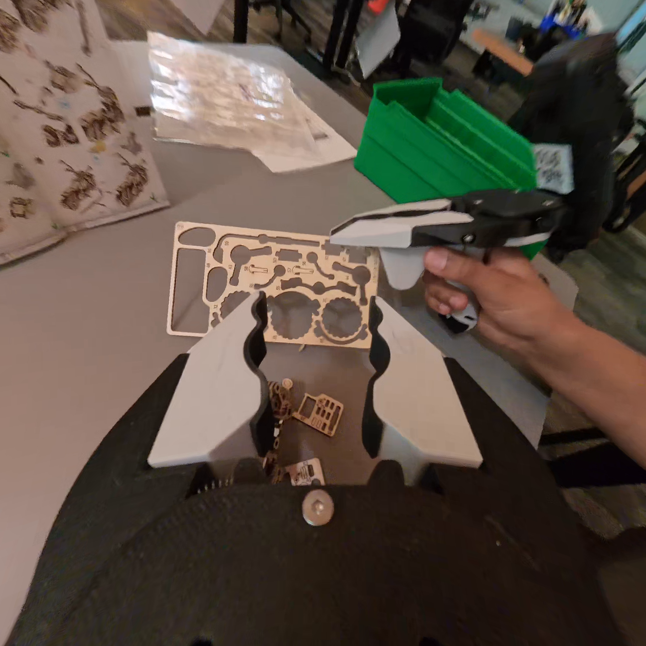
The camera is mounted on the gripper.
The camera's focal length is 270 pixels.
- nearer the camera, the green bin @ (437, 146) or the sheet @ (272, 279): sheet
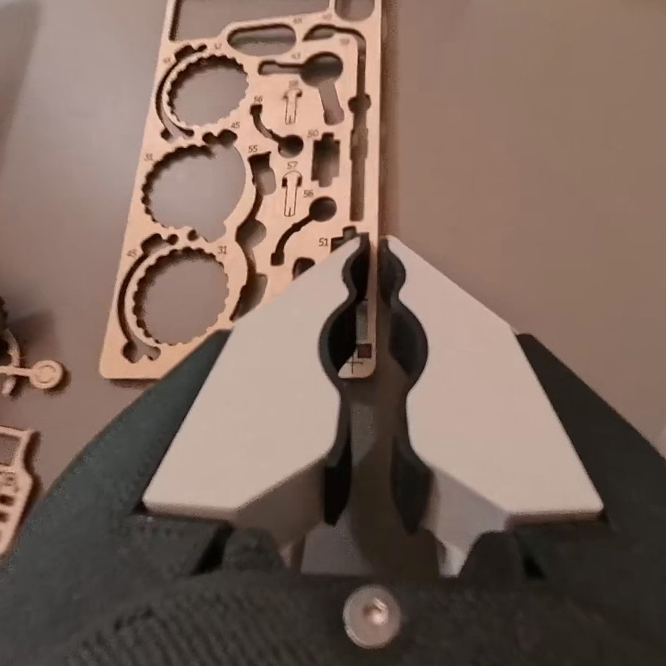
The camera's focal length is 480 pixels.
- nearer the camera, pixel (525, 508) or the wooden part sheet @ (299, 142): pixel (525, 508)
